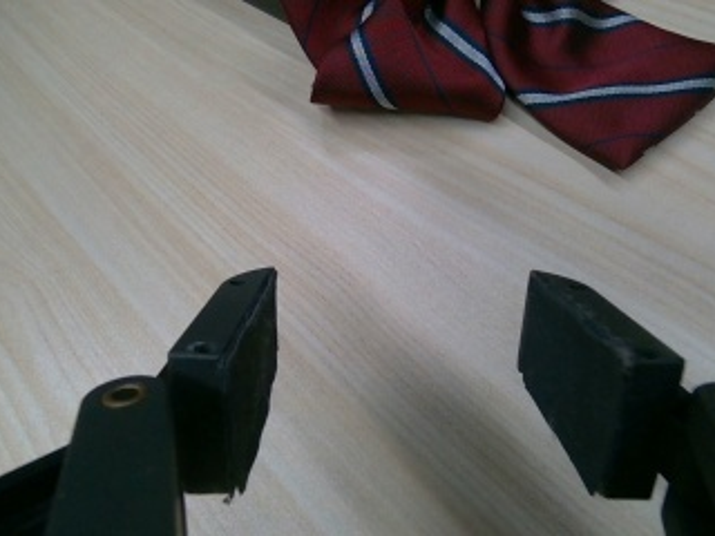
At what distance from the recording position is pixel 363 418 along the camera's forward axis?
134 millimetres

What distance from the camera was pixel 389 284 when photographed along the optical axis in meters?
0.150

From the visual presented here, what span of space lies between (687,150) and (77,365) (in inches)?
8.09

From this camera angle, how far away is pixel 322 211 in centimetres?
16.5

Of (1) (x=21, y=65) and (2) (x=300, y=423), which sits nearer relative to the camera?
(2) (x=300, y=423)

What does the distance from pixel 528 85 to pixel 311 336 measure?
0.110 meters

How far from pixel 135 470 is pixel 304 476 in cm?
8.5

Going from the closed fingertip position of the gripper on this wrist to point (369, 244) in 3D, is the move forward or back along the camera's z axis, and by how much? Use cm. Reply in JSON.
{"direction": "forward", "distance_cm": 4.4}

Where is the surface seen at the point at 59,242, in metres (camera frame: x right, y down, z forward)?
(-0.110, -0.009, 0.177)

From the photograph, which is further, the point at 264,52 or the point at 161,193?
the point at 264,52

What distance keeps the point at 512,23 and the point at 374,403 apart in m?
0.139

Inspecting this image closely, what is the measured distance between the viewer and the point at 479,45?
0.166 m

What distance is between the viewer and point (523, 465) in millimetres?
123

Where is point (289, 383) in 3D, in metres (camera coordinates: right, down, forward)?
(-0.020, 0.034, 0.142)

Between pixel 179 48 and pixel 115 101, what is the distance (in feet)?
0.121

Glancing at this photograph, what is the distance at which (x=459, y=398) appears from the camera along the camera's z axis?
13.2 centimetres

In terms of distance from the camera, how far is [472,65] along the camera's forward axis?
16.4cm

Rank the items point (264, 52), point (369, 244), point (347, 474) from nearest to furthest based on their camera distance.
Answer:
1. point (347, 474)
2. point (369, 244)
3. point (264, 52)

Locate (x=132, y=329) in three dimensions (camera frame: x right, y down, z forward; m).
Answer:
(-0.073, 0.020, 0.157)

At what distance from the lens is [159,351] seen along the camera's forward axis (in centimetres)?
15.2

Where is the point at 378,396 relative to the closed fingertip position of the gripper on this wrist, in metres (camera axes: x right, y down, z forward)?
(-0.002, 0.029, 0.024)

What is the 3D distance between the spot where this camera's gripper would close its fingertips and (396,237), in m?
0.047

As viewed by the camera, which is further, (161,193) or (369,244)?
(161,193)

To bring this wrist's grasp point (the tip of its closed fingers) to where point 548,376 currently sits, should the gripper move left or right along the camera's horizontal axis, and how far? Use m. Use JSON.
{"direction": "right", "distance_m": 0.027}

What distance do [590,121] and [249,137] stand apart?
4.70 inches

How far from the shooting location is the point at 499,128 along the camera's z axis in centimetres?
16.8

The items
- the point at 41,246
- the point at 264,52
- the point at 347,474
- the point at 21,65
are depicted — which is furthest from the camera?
the point at 21,65
